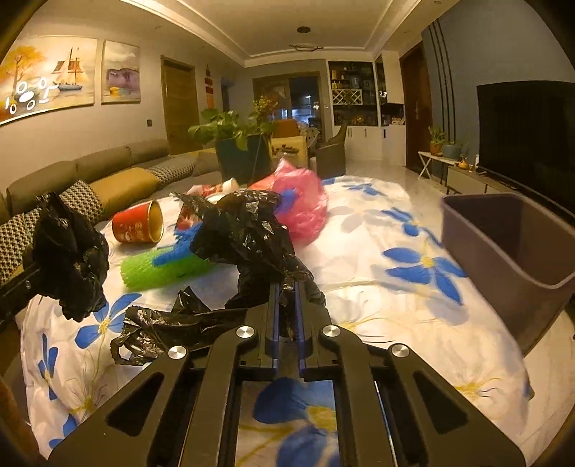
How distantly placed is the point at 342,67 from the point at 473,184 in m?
4.039

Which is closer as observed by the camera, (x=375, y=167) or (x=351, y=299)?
(x=351, y=299)

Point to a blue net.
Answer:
(183,237)

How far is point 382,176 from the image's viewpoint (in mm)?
3027

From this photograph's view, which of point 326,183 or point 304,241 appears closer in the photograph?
point 304,241

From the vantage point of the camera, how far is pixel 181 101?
8.629 ft

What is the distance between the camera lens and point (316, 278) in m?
0.195

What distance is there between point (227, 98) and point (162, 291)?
536.6 cm

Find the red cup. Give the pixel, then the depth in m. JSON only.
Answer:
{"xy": [138, 223], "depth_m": 0.302}

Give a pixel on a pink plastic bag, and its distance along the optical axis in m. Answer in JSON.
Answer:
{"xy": [306, 205], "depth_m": 0.280}

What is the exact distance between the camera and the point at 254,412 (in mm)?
106

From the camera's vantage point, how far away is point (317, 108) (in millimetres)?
4297

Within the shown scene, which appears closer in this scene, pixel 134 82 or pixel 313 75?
pixel 134 82

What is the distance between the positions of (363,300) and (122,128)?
8.425ft

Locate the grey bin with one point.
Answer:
(503, 248)

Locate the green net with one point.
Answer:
[158,268]

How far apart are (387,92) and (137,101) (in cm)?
419.4

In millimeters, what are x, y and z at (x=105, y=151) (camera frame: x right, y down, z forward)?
(-1563, -737, 1343)

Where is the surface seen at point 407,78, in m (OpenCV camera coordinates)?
(2.259, -2.934, 2.894)

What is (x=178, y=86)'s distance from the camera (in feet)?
8.157

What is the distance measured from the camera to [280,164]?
1.020 feet

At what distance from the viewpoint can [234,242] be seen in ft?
0.426
